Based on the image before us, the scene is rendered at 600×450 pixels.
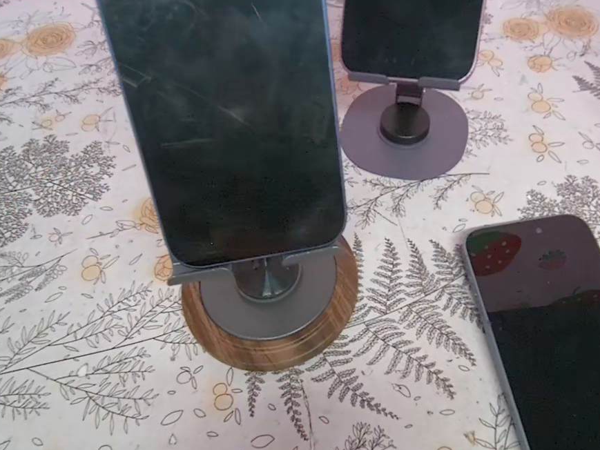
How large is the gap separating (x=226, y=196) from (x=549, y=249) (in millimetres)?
170

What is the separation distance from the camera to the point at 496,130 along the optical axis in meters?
0.304

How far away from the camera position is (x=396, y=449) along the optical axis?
0.196 metres

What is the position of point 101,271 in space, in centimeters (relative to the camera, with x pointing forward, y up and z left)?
(27.6, -2.7, 10.8)

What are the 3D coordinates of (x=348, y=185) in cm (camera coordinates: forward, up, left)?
(29.2, 2.1, -3.2)

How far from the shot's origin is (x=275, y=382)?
223 mm

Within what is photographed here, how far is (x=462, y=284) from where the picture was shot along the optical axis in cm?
24.1

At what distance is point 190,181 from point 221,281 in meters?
0.080

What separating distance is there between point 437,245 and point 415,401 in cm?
8.7

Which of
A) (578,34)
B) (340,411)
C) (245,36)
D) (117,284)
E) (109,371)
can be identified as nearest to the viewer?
(245,36)

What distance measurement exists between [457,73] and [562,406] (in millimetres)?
160

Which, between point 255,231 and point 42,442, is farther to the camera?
point 42,442

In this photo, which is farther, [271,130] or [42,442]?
[42,442]

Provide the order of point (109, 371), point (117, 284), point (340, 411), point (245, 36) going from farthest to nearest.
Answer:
1. point (117, 284)
2. point (109, 371)
3. point (340, 411)
4. point (245, 36)

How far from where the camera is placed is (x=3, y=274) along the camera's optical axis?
0.284 m

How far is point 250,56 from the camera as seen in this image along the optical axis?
0.559 feet

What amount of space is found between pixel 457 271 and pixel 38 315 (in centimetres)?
22.7

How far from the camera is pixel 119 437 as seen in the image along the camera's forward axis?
0.218m

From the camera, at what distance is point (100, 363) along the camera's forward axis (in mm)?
242

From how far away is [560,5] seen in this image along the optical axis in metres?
0.375

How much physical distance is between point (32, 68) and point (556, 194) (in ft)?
1.254

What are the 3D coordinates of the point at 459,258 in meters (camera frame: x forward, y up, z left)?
(0.251, -0.019, -0.090)

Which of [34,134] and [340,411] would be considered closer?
[340,411]
